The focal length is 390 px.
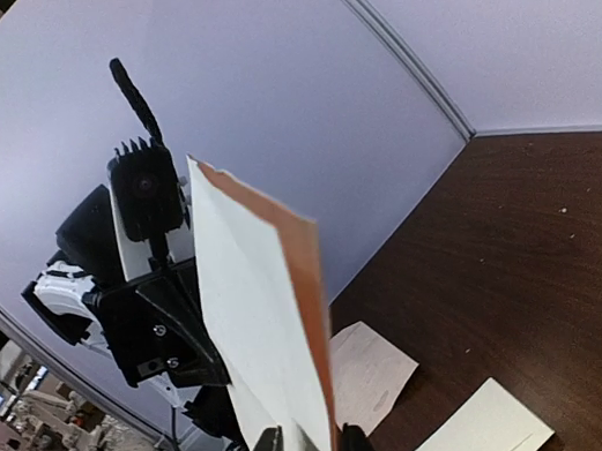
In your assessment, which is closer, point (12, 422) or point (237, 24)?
point (237, 24)

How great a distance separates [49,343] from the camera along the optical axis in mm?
690

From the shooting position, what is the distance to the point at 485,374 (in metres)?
0.39

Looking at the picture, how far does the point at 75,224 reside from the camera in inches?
10.16

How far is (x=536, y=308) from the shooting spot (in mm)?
395

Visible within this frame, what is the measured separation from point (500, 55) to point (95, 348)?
0.83 meters

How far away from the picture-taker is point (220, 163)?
746 mm

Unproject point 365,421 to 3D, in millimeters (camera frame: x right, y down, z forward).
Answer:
(85, 258, 468)

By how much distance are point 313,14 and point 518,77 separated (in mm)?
434

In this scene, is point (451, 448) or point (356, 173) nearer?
point (451, 448)

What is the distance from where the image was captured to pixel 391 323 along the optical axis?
0.59 meters

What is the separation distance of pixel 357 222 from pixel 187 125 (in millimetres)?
406

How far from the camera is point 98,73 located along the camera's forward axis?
65.5cm

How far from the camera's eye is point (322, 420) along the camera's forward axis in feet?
0.26

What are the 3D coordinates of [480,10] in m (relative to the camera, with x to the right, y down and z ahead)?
(0.298, -0.362, 0.543)

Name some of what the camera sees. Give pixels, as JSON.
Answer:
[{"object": "sheet", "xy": [249, 308]}]

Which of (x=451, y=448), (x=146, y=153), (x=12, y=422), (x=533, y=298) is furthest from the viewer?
(x=12, y=422)

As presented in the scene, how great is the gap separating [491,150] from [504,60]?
0.619 ft
